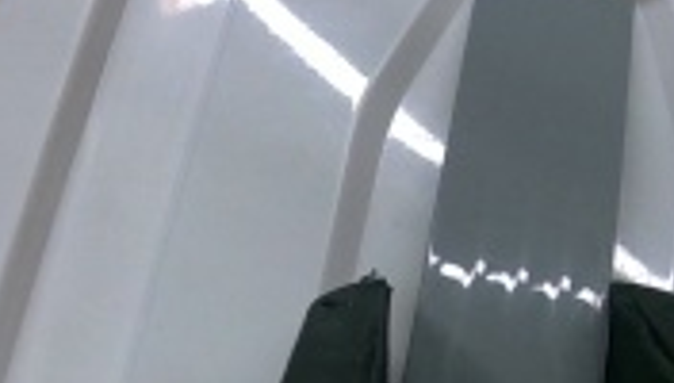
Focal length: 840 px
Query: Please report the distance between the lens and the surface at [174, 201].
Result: 13.0 centimetres
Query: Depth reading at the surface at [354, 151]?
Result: 13.2 centimetres
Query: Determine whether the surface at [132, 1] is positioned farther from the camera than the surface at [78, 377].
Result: Yes
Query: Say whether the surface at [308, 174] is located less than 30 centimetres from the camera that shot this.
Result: Yes
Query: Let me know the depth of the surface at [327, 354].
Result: 8.0 centimetres
